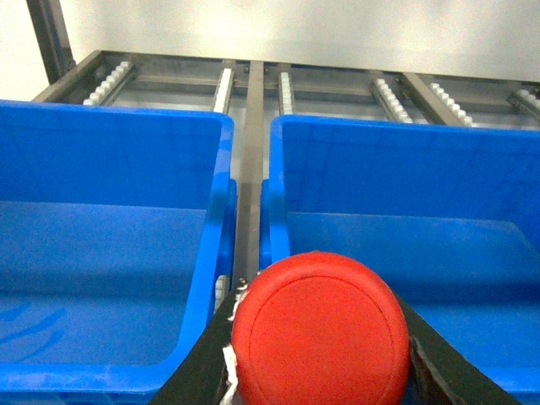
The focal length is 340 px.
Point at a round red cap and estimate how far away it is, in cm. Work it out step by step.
Pixel: (321, 337)
Opposite edges: (233, 328), (406, 328)
Apparent size = 406 - 233 = 173 px
True size: about 3.6 cm
Distance = focal length * true size / apparent size = 340 * 3.6 / 173 = 7.1 cm
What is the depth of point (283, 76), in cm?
97.0
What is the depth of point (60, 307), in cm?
39.5
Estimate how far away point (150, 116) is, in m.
0.410
